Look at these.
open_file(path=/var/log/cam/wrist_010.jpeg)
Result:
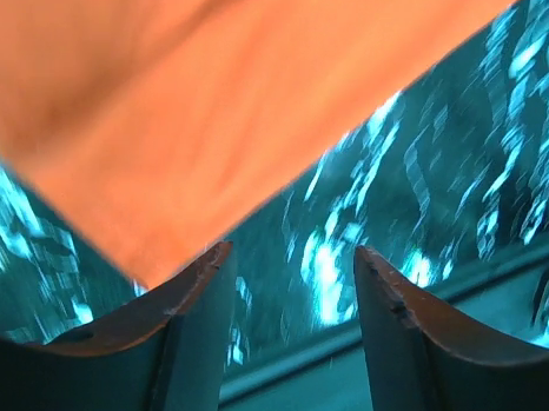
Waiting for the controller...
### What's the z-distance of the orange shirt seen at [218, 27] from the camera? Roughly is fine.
22 cm

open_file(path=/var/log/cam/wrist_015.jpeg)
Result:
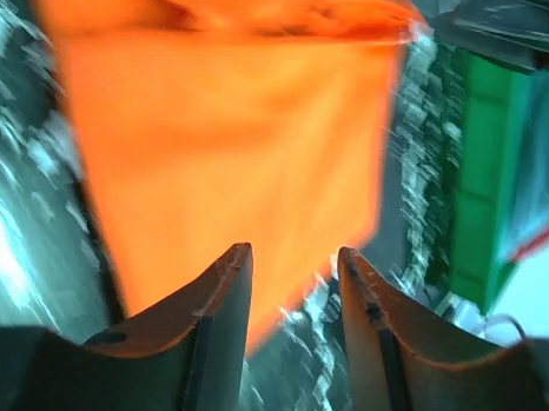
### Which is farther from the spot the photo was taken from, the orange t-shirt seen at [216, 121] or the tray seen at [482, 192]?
the tray

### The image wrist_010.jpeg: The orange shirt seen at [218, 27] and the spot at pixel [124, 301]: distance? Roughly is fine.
16 cm

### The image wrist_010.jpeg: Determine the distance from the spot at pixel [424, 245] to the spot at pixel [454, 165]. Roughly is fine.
7 cm

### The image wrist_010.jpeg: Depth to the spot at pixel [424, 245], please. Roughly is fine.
36 cm

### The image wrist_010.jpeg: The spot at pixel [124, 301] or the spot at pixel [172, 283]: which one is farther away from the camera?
the spot at pixel [124, 301]

